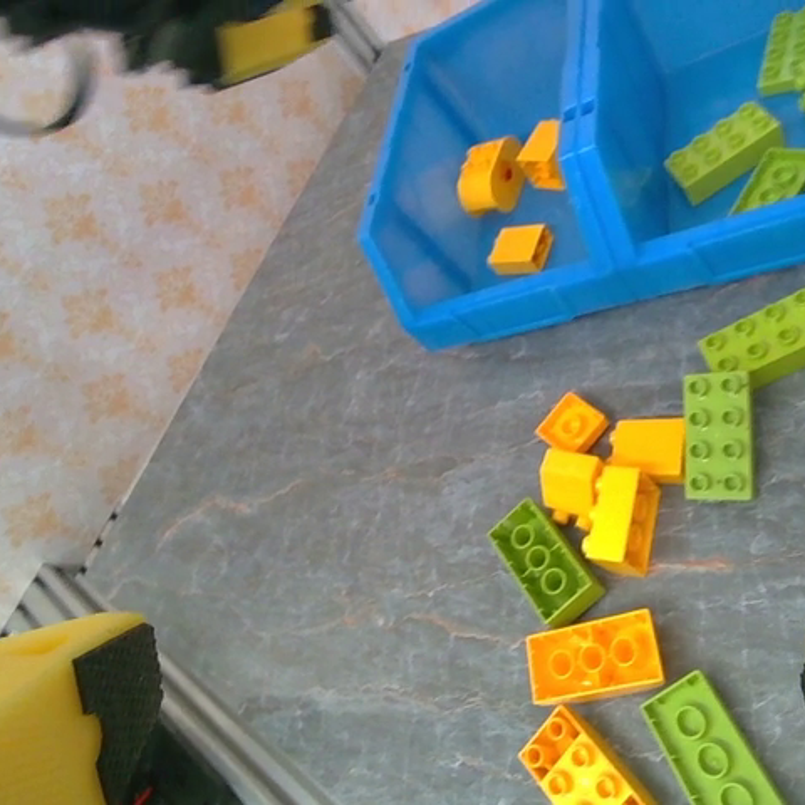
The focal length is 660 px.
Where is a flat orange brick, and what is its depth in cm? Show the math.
Location: (594, 654)
Edges: (586, 623), (600, 696)
Span in the image = √((600 - 586)² + (696 - 623)²) = 74 px
Real span ≈ 3.3 cm
Depth = focal length × real span / span in the image = 660 × 3.3 / 74 = 29.4 cm
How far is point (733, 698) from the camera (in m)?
0.285
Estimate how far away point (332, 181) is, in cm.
72.2
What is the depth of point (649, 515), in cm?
33.3
